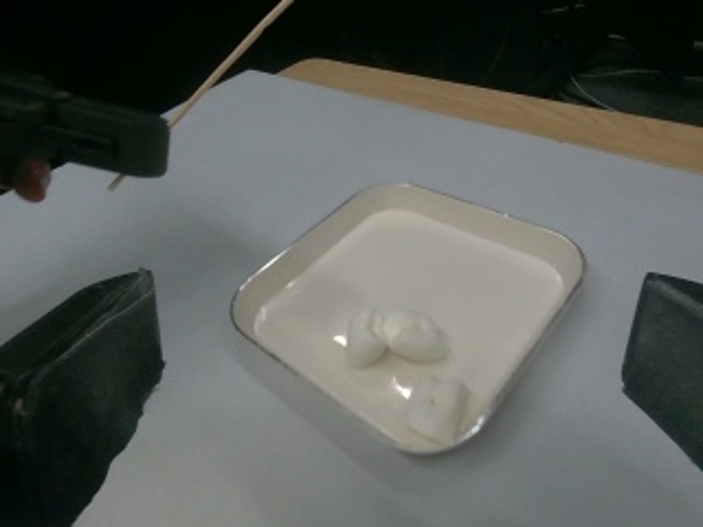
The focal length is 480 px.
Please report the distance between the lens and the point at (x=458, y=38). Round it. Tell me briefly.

Around 57 inches.

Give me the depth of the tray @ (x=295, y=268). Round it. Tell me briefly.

Estimated at 12 inches.

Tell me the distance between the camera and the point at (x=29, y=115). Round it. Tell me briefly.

About 7 inches.

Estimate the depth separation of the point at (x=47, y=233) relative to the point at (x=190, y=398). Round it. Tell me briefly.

Close to 6 inches.

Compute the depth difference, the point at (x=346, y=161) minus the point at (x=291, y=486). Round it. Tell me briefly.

Approximately 7 inches.

